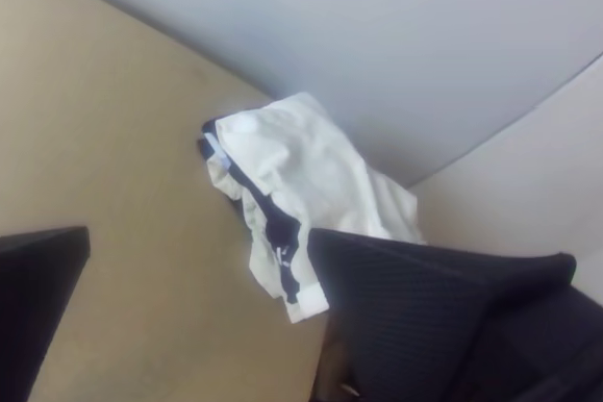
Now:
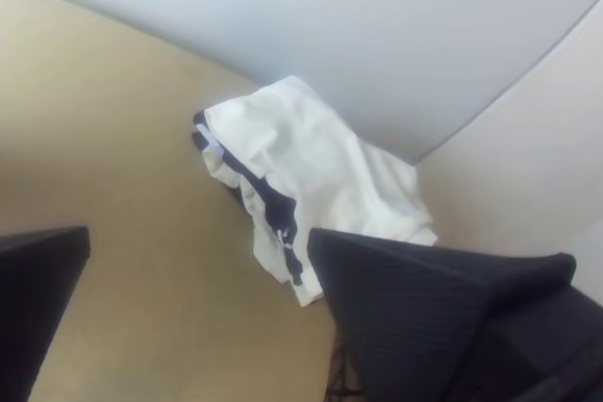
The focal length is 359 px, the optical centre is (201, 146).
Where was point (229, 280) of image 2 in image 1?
[224, 292]
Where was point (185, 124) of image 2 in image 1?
[192, 131]
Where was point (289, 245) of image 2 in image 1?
[286, 262]
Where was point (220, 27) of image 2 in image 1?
[233, 31]
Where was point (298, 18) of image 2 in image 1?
[313, 30]
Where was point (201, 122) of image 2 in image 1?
[210, 132]
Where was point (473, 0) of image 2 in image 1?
[489, 32]
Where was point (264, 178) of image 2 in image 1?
[269, 195]
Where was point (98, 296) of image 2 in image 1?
[93, 299]
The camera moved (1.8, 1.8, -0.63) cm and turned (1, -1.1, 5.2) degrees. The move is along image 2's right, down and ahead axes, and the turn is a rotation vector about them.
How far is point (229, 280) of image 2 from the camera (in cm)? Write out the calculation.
Same point in image 1: (224, 292)
Lens distortion: too large to triangulate
Depth by eye ≈ 41.3 cm
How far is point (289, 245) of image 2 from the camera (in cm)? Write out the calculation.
Same point in image 1: (286, 262)
Lens distortion: too large to triangulate
Depth by eye ≈ 39.2 cm
